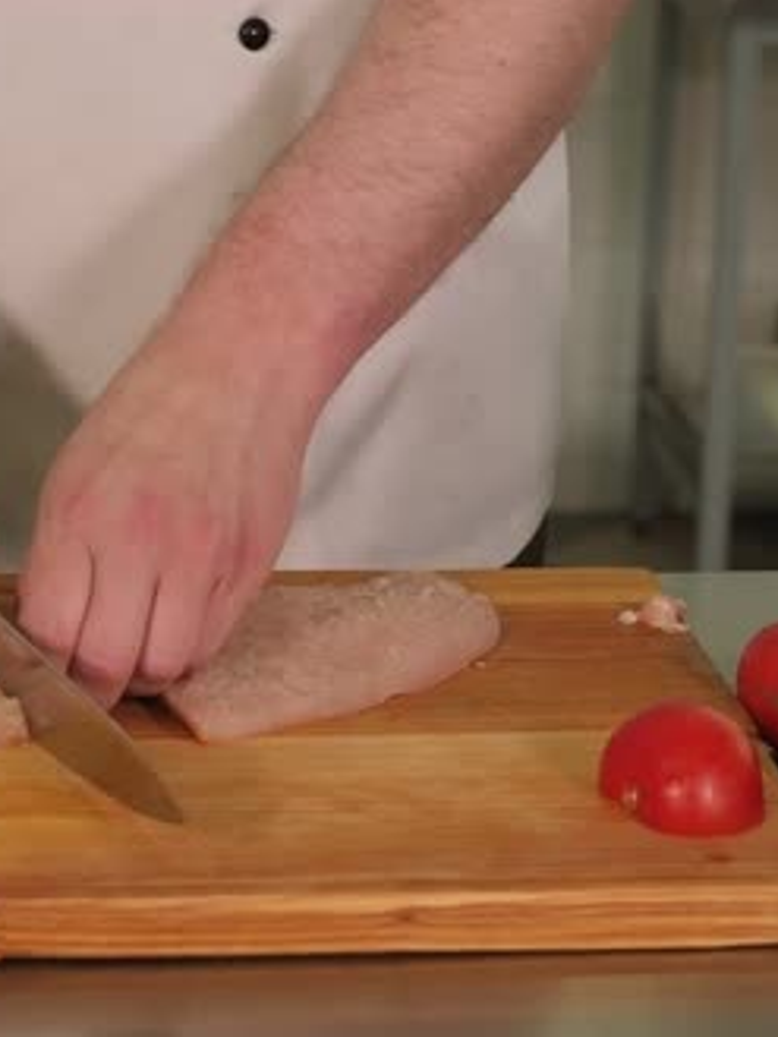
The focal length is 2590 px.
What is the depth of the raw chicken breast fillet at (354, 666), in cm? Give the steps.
Edge pixels: (163, 694), (500, 618)
True size ≈ 17.2 cm
Size in pixels = √((500 - 163)² + (694 - 618)²) = 345 px
Depth = focal length × true size / size in pixels = 2590 × 17.2 / 345 = 129.1 cm
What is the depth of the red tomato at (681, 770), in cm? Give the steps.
Edge pixels: (597, 770), (764, 772)
True size ≈ 7.3 cm
Size in pixels = √((764 - 597)² + (772 - 770)²) = 167 px
Depth = focal length × true size / size in pixels = 2590 × 7.3 / 167 = 113.2 cm
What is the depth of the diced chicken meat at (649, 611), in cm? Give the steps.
Edge pixels: (616, 614), (689, 627)
True size ≈ 3.9 cm
Size in pixels = √((689 - 616)² + (627 - 614)²) = 74 px
Depth = focal length × true size / size in pixels = 2590 × 3.9 / 74 = 136.5 cm
